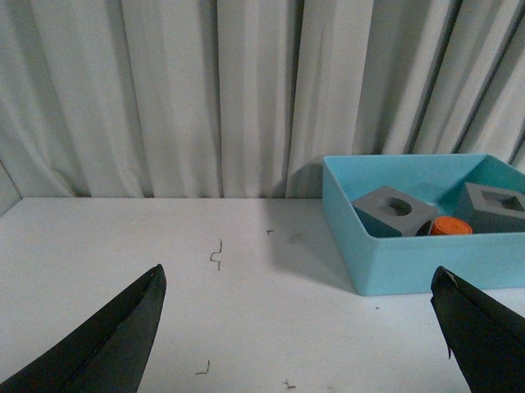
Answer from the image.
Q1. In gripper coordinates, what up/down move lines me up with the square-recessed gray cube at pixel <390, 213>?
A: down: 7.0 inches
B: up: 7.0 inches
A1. A

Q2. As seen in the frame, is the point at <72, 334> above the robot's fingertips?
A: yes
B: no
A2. B

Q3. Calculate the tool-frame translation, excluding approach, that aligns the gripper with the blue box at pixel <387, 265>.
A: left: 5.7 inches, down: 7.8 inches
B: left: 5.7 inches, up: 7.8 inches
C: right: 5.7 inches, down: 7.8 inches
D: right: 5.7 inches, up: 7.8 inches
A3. C

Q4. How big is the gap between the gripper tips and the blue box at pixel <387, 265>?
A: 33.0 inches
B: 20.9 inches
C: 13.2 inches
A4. C

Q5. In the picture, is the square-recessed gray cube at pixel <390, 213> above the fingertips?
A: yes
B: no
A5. A

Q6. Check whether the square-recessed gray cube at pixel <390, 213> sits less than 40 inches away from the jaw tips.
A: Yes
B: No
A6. A

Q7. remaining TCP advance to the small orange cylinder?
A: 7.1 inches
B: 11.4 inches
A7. B

